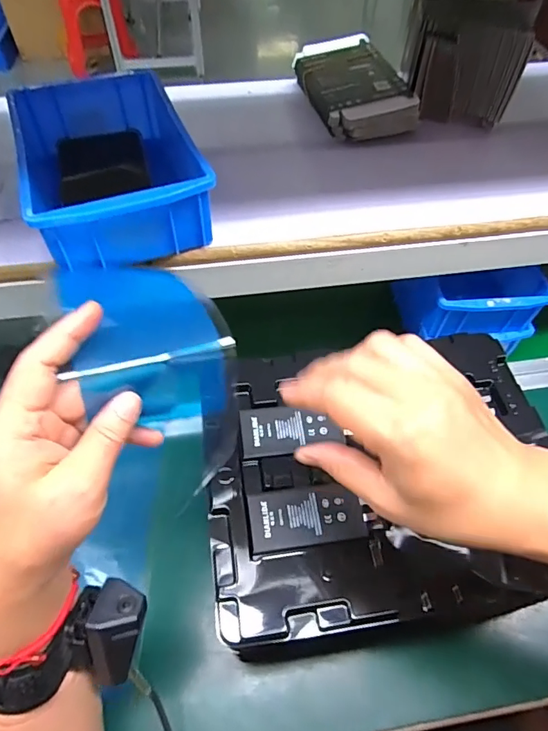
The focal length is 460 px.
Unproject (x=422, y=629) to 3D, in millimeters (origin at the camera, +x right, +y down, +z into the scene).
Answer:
(137, 243, 426)

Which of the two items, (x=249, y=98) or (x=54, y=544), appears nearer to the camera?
(x=54, y=544)

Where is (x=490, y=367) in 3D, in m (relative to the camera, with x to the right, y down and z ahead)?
(0.194, 0.002, 0.415)

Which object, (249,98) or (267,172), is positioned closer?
(267,172)

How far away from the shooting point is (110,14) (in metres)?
2.22

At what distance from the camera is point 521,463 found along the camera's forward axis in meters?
0.23

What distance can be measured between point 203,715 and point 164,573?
12.1 centimetres

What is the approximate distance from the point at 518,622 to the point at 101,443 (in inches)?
16.41

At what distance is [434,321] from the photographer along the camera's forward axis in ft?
1.72

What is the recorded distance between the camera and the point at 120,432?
25.3cm

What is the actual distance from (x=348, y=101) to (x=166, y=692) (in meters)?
0.57

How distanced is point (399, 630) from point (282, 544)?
0.606 ft

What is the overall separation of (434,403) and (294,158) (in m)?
0.33

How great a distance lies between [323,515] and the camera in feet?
1.13

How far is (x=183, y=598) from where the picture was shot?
1.460 feet

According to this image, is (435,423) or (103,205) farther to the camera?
(103,205)

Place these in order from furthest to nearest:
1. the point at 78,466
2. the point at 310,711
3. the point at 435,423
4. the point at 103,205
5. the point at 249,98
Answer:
1. the point at 249,98
2. the point at 310,711
3. the point at 103,205
4. the point at 78,466
5. the point at 435,423

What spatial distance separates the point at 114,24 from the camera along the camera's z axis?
2244 mm

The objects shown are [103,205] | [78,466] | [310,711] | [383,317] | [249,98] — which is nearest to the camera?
[78,466]

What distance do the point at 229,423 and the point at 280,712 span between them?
241 millimetres

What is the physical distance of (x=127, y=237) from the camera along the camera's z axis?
1.141 ft

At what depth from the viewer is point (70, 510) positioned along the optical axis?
0.23 meters

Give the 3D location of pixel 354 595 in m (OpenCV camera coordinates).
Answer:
(0.055, 0.159, 0.320)
